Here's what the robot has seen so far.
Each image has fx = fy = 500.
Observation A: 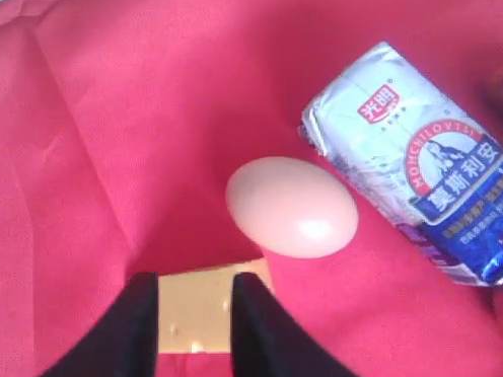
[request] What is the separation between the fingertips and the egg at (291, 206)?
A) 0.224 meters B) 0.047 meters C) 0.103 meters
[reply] C) 0.103 meters
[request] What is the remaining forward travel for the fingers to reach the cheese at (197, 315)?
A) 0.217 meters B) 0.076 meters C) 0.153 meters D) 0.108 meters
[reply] B) 0.076 meters
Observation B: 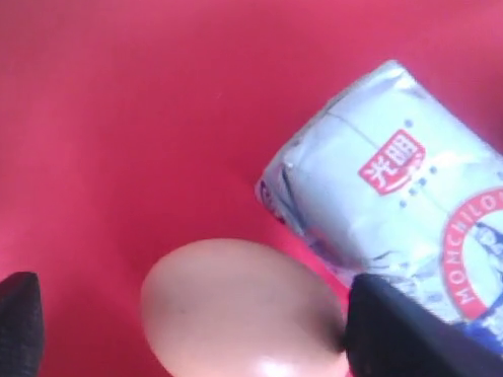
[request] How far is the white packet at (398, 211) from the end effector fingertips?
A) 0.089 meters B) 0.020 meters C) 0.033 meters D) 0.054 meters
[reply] D) 0.054 meters
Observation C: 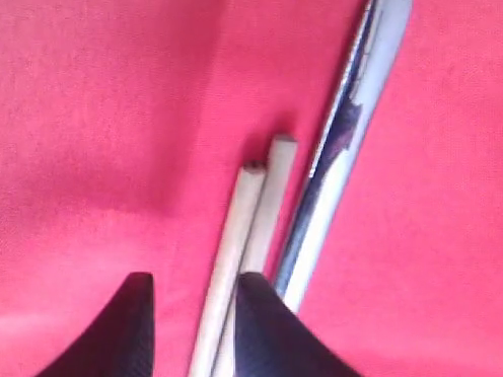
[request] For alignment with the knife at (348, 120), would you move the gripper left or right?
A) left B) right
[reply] B) right
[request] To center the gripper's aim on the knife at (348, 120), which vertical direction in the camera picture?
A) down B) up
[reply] B) up
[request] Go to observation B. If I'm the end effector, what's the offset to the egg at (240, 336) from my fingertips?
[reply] 0.010 meters to the right, 0.008 meters down and 0.000 meters forward
